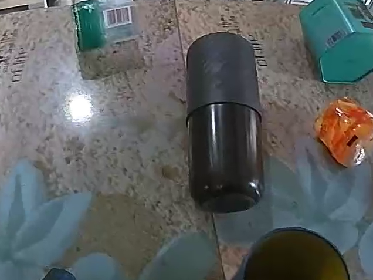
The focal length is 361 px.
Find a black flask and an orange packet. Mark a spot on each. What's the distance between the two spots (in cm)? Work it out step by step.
Black flask: pixel (221, 119), depth ≈ 32.2 cm
Orange packet: pixel (347, 129), depth ≈ 36.8 cm
Offset across the image ≈ 13.1 cm
Depth offset = 36.8 − 32.2 = 4.6 cm
Total distance = √(offset across the image² + depth offset²) = √(13.1² + 4.6²) = 13.9 cm
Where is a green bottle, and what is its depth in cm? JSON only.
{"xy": [103, 24], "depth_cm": 37.9}
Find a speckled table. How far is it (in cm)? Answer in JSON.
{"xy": [136, 154], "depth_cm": 36.5}
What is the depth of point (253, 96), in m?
0.346
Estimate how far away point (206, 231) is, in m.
0.342
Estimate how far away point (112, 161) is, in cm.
35.5
